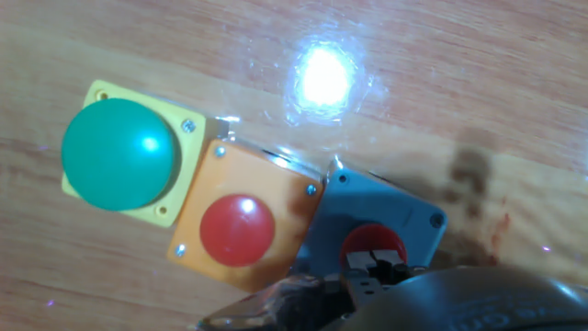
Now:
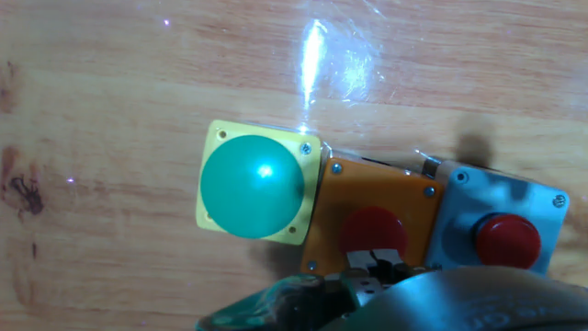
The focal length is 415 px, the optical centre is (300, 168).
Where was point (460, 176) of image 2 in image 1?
[342, 179]
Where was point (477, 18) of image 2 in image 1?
[400, 28]
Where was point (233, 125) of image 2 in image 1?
[117, 89]
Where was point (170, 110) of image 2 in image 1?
[75, 70]
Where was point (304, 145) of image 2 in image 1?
[188, 122]
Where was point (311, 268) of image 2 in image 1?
[180, 253]
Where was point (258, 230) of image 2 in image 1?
[118, 202]
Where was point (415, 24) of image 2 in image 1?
[338, 23]
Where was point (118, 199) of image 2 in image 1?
[7, 155]
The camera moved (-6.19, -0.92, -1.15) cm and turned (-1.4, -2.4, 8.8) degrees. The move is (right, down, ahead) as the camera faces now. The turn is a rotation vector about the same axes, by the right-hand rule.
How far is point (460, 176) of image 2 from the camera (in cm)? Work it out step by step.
Match in image 1: (342, 179)
Lens distortion: small
Without the rotation = (342, 179) rotated by (1.4, 2.4, -8.8) degrees = (360, 161)
Shift in x = 360 - 460 = -100 px
Pixels from centre = 360 - 300 = 60 px
Depth = (focal length · move right - pixels from centre · move ahead) / shift = (415 · (-6.19) - 60 · (-1.15)) / (-100) = (-2568.85 - (-69)) / (-100) = -2499.85 / (-100) = 25.0 cm
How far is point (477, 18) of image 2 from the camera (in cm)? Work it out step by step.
Match in image 1: (400, 28)
Lens distortion: small
Without the rotation = (400, 28) rotated by (1.4, 2.4, -8.8) degrees = (396, 0)
Shift in x = 396 - 477 = -81 px
Pixels from centre = 396 - 300 = 96 px
Depth = (focal length · move right - pixels from centre · move ahead) / shift = (415 · (-6.19) - 96 · (-1.15)) / (-81) = (-2568.85 - (-110.4)) / (-81) = -2458.45 / (-81) = 30.4 cm
